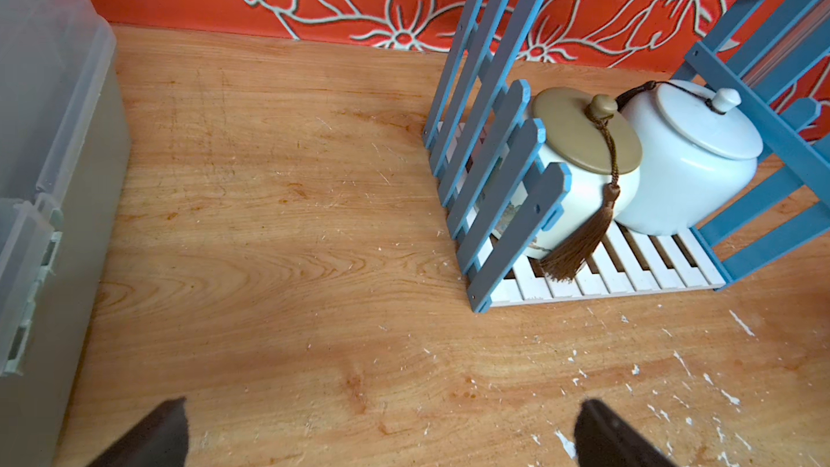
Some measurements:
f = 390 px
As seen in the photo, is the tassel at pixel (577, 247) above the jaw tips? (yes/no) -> Yes.
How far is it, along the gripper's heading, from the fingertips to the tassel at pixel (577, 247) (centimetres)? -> 20.9 cm.
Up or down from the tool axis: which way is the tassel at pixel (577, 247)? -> Down.
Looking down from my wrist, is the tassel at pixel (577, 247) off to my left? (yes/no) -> No.
